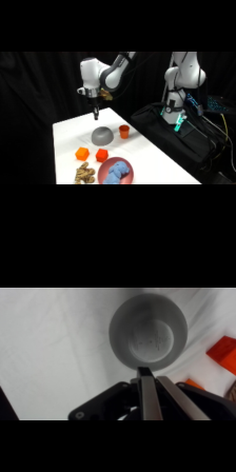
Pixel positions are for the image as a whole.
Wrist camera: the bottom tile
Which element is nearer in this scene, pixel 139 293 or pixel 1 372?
pixel 139 293

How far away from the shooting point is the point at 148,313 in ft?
0.774

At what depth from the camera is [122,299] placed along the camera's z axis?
27.9 centimetres

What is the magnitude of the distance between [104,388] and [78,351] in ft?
0.409

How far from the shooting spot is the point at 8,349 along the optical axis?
332 millimetres

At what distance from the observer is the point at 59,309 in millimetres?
293

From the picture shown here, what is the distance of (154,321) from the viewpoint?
0.768 ft

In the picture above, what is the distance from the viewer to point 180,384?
107mm

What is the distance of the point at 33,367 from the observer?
34.6 cm

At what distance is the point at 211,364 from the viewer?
0.316 meters

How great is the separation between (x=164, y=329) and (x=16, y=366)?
38.9 cm

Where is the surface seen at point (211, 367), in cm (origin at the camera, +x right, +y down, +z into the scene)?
(23.2, 2.9, 31.9)

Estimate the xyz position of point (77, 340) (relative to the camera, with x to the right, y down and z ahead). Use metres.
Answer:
(-0.101, -0.037, 0.315)

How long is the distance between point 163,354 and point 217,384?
0.203m

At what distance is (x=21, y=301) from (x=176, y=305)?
0.349 metres

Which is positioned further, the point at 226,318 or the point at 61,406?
the point at 61,406

